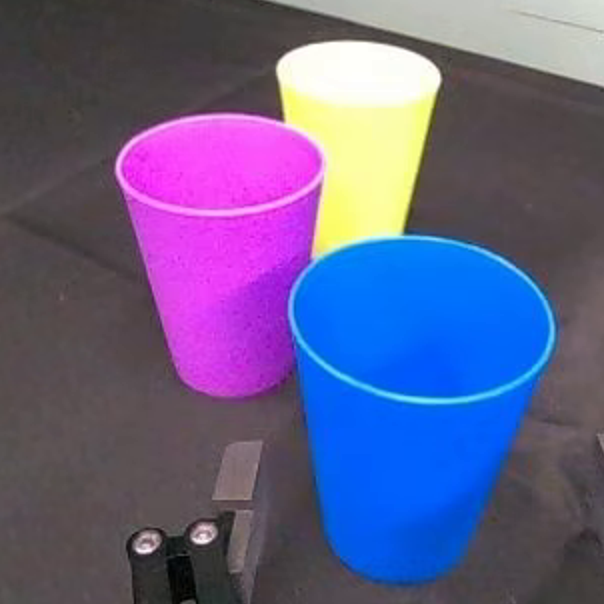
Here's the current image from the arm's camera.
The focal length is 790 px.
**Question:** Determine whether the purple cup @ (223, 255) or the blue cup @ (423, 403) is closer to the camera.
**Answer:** The blue cup.

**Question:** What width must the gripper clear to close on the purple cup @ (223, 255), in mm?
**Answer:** 55 millimetres.

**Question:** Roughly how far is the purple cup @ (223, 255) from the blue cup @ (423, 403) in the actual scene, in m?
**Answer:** 0.09 metres.

